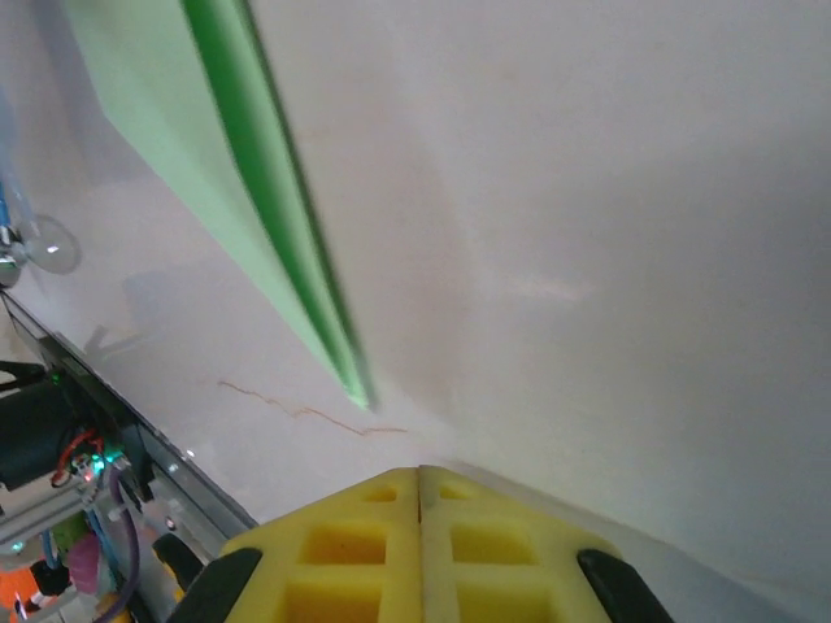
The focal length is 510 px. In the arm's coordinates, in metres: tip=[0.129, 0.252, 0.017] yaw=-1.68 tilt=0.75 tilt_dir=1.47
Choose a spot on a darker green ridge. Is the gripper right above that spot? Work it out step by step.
Darker green ridge: at (266, 234)
Spot straight below the gripper: (450, 468)
Gap right in the image ~ -0.055 m
Gap up in the image ~ 0.035 m
Image right, in the arm's axes = (cos(yaw), sin(yaw)) = (cos(-1.68), sin(-1.68)) = (-0.109, -0.994)
Image up, in the arm's axes = (-sin(yaw), cos(yaw)) = (0.994, -0.109)
Move = gap right * image right + gap up * image up = -0.055 * (-0.109, -0.994) + 0.035 * (0.994, -0.109) = (0.041, 0.051) m
New position = tip + move = (0.129, 0.252) + (0.041, 0.051) = (0.170, 0.303) m
Distance to move = sqrt(0.041**2 + 0.051**2) = 0.065 m
Lined up (within 0.02 m)? 0.065 >= 0.02, so no
